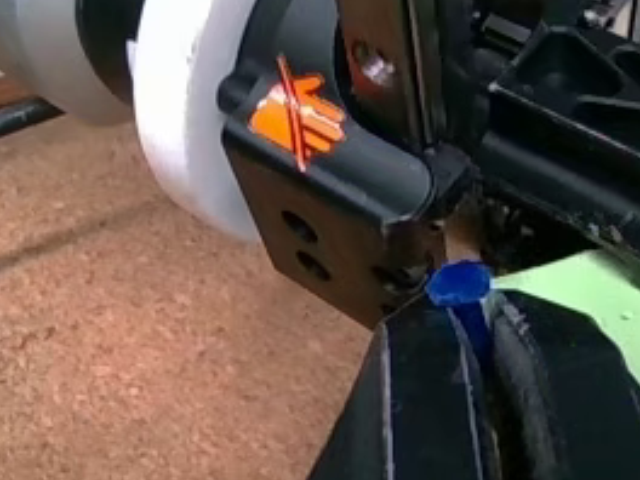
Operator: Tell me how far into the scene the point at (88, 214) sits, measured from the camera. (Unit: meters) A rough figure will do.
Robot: 0.29 m
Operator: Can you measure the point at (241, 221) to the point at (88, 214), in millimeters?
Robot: 157 mm
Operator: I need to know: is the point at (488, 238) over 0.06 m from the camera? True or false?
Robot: True
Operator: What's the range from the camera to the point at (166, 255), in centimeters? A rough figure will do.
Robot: 28 cm
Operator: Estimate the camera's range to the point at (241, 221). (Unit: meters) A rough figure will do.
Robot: 0.14 m
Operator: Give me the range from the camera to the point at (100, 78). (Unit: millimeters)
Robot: 159 mm
